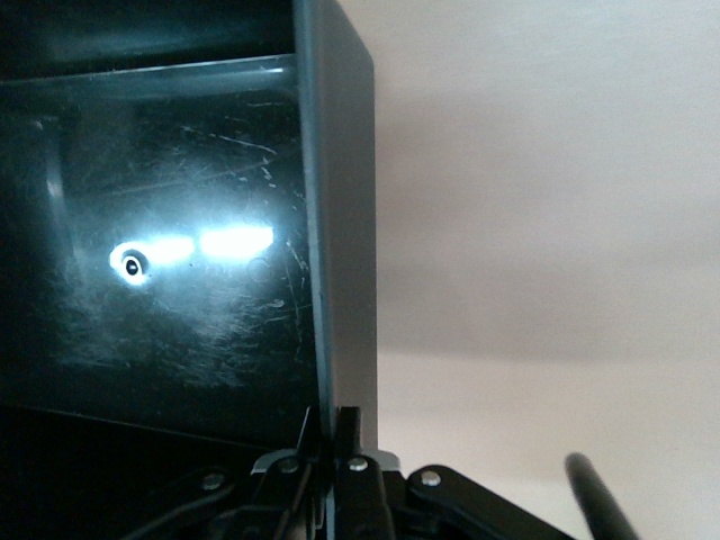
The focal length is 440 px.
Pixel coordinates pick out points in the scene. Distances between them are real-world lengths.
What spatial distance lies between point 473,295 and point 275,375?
15.7cm

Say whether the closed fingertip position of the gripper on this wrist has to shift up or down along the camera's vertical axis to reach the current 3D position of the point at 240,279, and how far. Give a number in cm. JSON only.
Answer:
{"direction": "up", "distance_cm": 5.6}

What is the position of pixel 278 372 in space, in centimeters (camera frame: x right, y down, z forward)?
(-4.8, 5.8, 24.7)

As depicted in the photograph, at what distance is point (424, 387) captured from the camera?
1.205ft

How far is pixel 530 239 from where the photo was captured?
0.974 ft

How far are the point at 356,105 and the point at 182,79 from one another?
0.111 metres

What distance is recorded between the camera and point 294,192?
217 mm

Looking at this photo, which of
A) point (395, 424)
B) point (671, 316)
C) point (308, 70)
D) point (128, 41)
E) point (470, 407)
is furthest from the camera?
point (395, 424)

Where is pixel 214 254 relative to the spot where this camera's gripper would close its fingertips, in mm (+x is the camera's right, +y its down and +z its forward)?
(-70, -69, 72)

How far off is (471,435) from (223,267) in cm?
26.4

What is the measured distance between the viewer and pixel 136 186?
0.233m

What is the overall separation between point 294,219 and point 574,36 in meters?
0.190

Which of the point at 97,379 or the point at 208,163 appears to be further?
the point at 97,379

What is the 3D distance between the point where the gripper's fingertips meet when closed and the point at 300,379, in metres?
0.086

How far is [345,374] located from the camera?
0.148 meters

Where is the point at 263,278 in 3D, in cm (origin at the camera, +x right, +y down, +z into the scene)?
(-5.3, 0.4, 23.5)

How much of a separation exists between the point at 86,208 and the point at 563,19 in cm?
28.9

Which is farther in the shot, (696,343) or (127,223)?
(696,343)

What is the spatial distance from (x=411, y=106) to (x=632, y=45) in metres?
0.127

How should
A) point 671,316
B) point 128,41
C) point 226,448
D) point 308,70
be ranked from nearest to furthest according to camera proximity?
point 308,70, point 128,41, point 226,448, point 671,316

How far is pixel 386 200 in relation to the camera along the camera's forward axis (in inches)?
12.10

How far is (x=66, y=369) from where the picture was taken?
275mm

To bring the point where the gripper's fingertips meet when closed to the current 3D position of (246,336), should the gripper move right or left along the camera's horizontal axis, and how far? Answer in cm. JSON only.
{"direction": "left", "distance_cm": 5.5}

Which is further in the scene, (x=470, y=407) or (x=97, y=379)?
(x=470, y=407)

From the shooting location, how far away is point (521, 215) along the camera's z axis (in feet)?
0.959

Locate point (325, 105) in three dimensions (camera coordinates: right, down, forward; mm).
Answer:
(-10, -43, 112)

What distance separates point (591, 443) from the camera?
351 millimetres
